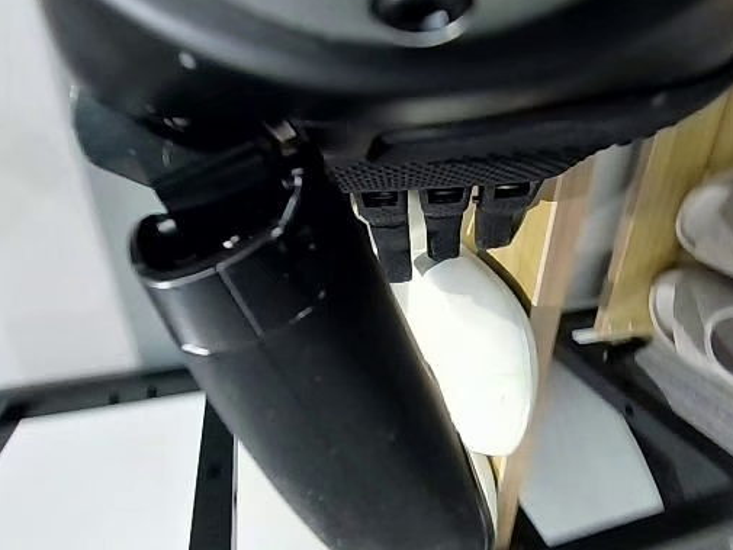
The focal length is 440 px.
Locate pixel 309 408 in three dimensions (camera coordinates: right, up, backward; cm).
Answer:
(-0.8, -1.9, -6.3)

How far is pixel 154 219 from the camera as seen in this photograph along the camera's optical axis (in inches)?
2.46

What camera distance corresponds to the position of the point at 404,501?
7.6 centimetres

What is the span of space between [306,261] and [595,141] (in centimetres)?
4.2

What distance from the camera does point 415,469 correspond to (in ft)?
0.244

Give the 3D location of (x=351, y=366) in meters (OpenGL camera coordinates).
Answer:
(-0.002, -0.013, -0.063)

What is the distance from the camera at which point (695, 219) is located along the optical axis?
390 millimetres

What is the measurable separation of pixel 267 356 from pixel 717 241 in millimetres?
455

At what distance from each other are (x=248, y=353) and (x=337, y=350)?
0.039 ft

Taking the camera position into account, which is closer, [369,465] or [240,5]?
[240,5]

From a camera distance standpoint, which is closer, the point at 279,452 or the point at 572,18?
the point at 572,18

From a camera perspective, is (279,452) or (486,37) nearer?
(486,37)

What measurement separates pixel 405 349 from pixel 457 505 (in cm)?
3.8

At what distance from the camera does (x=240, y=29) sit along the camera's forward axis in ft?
0.146

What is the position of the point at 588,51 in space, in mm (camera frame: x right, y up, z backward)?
(23, 23, -46)

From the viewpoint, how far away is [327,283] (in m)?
0.059

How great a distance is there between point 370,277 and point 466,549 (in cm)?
6.5

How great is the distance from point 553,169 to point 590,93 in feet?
0.071

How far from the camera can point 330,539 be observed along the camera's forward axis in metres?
0.079

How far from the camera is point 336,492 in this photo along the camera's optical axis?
0.236 ft

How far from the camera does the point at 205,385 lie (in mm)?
64
